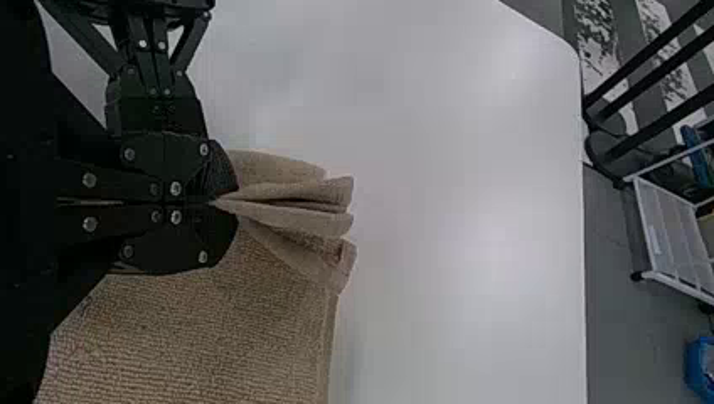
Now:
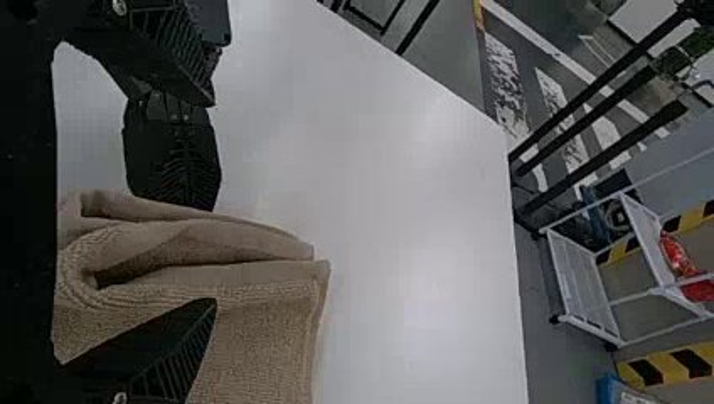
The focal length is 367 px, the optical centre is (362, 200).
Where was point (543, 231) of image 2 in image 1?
[628, 179]
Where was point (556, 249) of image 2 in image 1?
[644, 200]
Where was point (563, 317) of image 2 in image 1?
[648, 273]
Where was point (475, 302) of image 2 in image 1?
[528, 243]
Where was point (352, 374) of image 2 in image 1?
[382, 310]
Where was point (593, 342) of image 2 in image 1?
[684, 301]
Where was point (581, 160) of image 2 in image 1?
[686, 96]
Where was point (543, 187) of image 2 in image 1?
[631, 130]
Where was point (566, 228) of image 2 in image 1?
[660, 175]
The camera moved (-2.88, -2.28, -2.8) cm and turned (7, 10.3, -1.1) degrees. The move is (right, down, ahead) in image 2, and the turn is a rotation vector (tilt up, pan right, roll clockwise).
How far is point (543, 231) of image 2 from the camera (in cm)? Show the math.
Same point in image 1: (628, 179)
Lens distortion: small
Without the rotation = (628, 179) rotated by (-7, -10.3, 1.1) degrees = (538, 228)
Disparity in x = 538 - 543 = -5 px, too small to triangulate
Estimated depth ≈ 206.3 cm
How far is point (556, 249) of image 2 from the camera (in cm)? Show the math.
Same point in image 1: (644, 200)
Lens distortion: small
Without the rotation = (644, 200) rotated by (-7, -10.3, 1.1) degrees = (552, 247)
Disparity in x = 552 - 556 = -4 px, too small to triangulate
Estimated depth ≈ 198.2 cm
